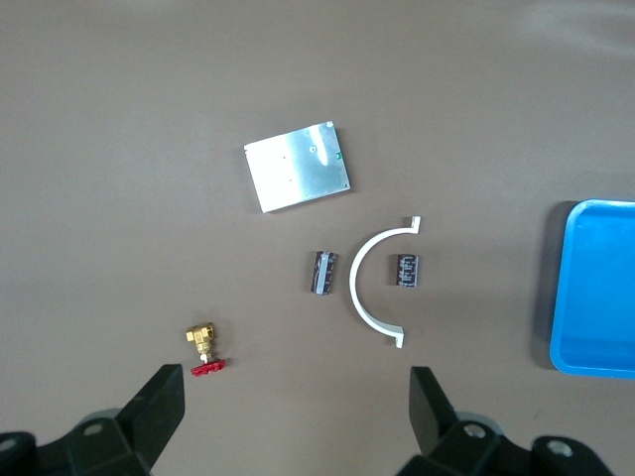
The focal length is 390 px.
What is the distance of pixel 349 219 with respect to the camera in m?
0.589

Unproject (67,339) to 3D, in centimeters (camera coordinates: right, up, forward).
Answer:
(-40.6, -15.7, 61.2)

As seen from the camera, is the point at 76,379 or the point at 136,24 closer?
the point at 136,24

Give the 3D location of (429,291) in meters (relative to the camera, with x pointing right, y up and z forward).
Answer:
(0.168, -0.076, 0.596)

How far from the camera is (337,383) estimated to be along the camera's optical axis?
2.007ft

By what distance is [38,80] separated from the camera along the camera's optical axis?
0.577m

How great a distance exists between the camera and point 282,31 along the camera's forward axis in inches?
22.26

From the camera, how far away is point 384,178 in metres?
0.582

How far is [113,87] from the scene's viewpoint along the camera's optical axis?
1.891ft

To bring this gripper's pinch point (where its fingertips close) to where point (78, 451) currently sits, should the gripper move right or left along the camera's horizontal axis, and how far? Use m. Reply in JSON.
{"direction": "left", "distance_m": 0.052}

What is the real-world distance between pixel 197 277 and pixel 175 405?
47.7 cm

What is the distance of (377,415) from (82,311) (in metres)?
0.499

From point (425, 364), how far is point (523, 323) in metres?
0.166

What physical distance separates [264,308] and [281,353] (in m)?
0.077

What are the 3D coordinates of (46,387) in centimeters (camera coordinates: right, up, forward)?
(-44.6, -23.6, 61.9)

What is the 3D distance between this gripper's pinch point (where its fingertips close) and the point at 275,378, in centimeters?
47.9

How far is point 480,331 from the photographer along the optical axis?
1.970ft

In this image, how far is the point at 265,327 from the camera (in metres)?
0.606

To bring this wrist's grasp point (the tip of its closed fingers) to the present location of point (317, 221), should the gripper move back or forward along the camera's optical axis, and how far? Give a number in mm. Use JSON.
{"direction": "forward", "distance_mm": 426}

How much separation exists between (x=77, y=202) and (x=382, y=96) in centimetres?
49.5

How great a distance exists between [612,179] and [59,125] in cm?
84.6

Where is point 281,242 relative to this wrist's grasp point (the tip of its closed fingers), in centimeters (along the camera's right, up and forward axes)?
(-5.0, 6.2, 42.9)

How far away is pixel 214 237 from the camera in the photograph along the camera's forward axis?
23.40 inches

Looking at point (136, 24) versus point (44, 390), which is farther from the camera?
point (44, 390)
